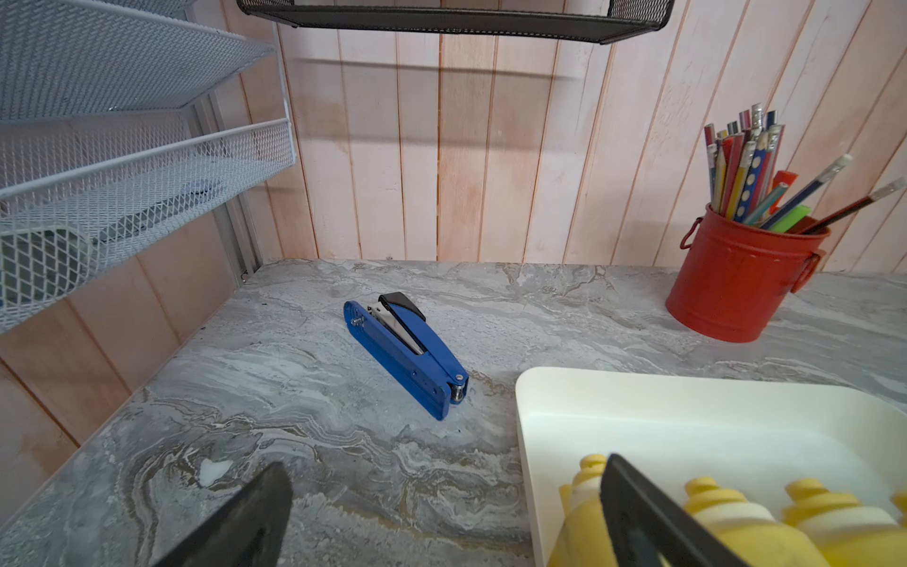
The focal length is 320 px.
Operator: Relative to my gripper, is the yellow sharpeners at x=711, y=490 on the left or the right?
Robot: Right
Operator: Left or right: which way must the jaws travel to line up with the cream tray at x=638, y=407?
Robot: Right
Operator: Which direction and how far sideways to align the fingertips with the red cup at x=736, y=289 in inches? Roughly is fine.
Robot: Right 11 in
Operator: Moving forward 8 in along where it's aimed, does the hand stay short of the blue stapler at x=405, y=359? Write 1 for yes and 0 for no.
Robot: 0
Operator: Based on the wrist camera image, which vertical direction must the end effector shift to point directly at the yellow sharpeners at x=711, y=490?
Robot: Down
Operator: Is the gripper to the left of the blue stapler at x=405, y=359 in the image? Write 1 for yes and 0 for no.
Robot: 0
Operator: How far in front of the tool tip does the cream tray at x=638, y=407 sit along the approach axis, ignoring sideways offset in inches? Roughly is fine.
Robot: About 5 in
